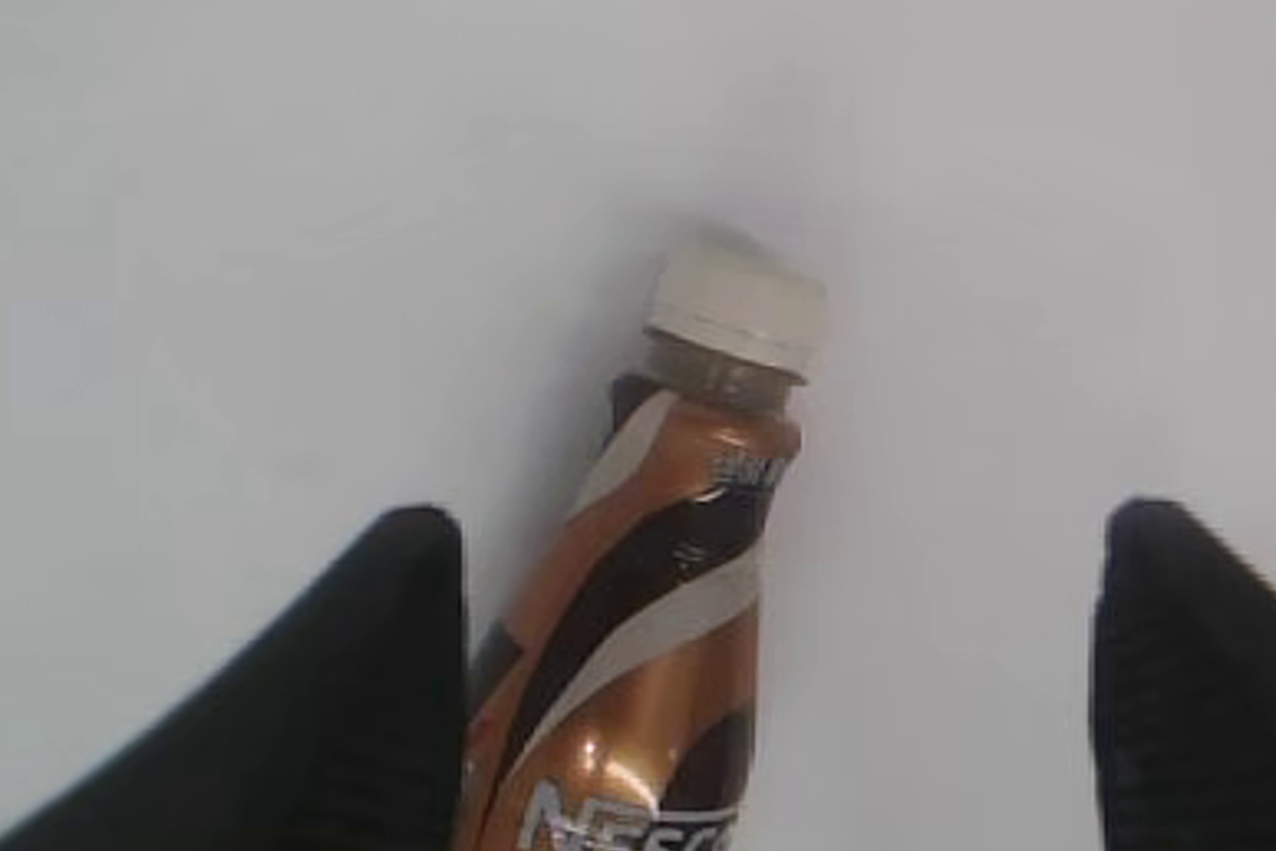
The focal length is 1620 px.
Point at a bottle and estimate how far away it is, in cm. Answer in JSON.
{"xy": [611, 684], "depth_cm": 28.4}
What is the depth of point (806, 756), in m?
0.344
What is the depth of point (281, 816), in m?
0.080
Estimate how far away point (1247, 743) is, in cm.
8.7
